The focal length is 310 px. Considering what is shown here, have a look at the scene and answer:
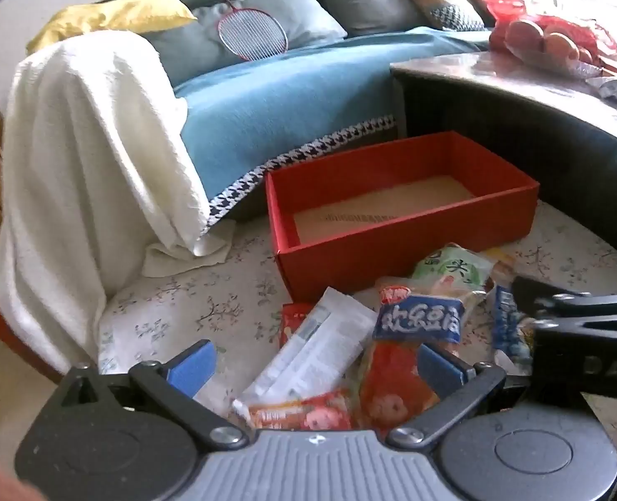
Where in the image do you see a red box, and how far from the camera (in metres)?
[401,237], 0.270 metres

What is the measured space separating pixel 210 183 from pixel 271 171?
9.0cm

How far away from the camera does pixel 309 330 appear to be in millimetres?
254

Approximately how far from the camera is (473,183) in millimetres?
387

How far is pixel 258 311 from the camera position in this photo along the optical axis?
0.31m

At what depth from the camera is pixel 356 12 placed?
3.216 ft

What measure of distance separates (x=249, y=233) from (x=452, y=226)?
10.51 inches

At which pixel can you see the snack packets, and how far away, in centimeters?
(355, 349), 23.4 centimeters

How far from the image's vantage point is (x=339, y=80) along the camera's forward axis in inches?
16.53

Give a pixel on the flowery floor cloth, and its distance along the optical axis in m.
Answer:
(181, 307), 0.334 m

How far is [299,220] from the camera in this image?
41.9cm

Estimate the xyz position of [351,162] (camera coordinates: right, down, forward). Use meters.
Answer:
(0.059, -0.121, 0.413)

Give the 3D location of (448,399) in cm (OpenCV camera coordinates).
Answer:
(3.8, 4.0, 7.1)

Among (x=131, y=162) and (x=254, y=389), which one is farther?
(x=131, y=162)

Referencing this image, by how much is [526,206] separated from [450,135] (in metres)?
0.18

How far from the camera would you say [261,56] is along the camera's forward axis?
78.2 centimetres

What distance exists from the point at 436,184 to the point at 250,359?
352mm

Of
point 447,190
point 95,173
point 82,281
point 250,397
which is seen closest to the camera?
point 250,397

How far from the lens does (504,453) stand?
0.04 m

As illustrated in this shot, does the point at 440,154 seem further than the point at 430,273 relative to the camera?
Yes
